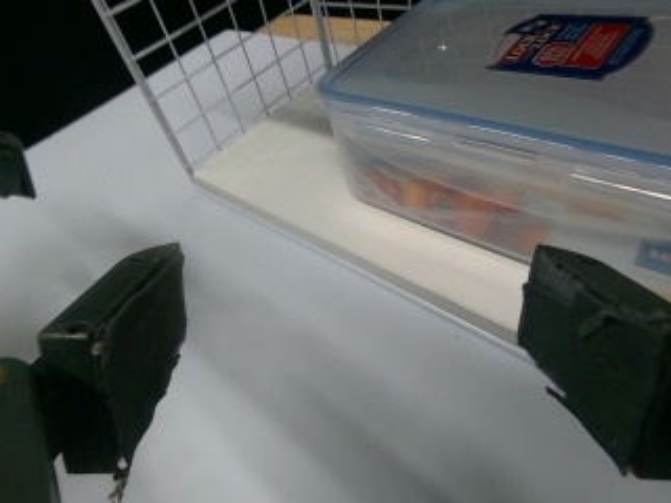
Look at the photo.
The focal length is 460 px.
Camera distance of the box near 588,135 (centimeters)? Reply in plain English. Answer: The z-distance from the camera to the box near 588,135 is 14.6 cm.
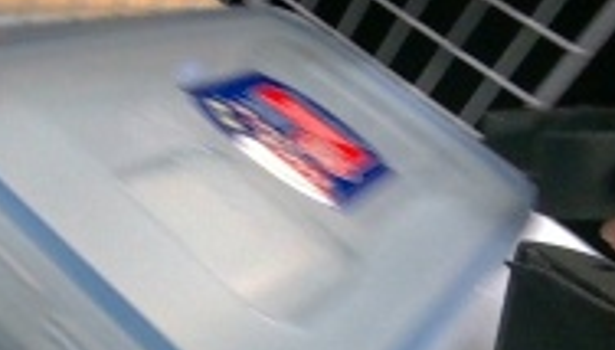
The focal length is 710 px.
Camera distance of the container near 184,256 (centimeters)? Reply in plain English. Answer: The z-distance from the camera to the container near 184,256 is 13.4 cm.
